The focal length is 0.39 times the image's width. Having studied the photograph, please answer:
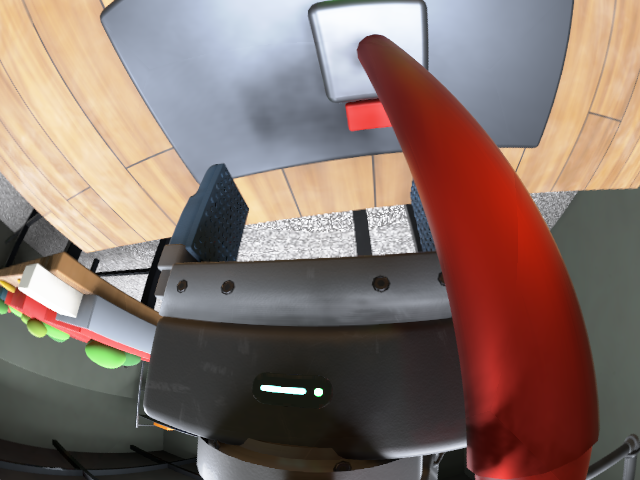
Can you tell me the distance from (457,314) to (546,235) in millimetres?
17

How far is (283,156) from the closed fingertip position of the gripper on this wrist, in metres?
0.070

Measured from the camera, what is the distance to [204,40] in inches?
4.10

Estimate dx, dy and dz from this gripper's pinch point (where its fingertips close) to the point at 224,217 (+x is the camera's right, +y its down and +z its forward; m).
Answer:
(-0.048, 0.021, -0.010)

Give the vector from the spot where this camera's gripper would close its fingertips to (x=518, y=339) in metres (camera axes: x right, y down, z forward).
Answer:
(0.021, 0.043, -0.107)

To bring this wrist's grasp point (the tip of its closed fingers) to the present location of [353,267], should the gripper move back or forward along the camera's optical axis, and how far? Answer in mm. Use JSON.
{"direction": "back", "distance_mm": 60}

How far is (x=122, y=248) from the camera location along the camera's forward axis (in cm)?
183.7

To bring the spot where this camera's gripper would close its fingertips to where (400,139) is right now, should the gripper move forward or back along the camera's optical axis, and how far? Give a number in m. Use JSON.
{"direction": "back", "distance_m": 0.073}

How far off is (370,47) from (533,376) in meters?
0.115

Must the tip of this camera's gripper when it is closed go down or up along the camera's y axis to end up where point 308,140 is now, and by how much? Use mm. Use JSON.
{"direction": "up", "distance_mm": 39}

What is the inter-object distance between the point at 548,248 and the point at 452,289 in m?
0.015

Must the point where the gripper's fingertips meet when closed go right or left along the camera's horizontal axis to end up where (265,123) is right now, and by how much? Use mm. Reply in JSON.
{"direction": "left", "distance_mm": 39}

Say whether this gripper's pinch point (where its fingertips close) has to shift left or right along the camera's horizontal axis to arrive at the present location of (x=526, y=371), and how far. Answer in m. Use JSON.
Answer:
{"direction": "right", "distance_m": 0.021}

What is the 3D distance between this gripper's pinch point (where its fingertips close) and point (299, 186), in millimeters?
141

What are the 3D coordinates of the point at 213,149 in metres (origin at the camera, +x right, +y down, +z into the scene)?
(-0.082, -0.070, 0.174)

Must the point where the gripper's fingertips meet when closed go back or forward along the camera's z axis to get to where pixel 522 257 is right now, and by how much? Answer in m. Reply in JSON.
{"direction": "back", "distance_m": 0.104}

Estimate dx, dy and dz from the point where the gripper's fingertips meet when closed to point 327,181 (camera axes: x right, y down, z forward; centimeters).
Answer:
(0.7, -2.9, 13.1)

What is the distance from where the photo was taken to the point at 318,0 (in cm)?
9.1

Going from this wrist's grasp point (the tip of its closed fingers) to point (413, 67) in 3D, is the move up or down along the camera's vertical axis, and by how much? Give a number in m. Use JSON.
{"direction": "up", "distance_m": 0.018}

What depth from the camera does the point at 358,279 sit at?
65 mm
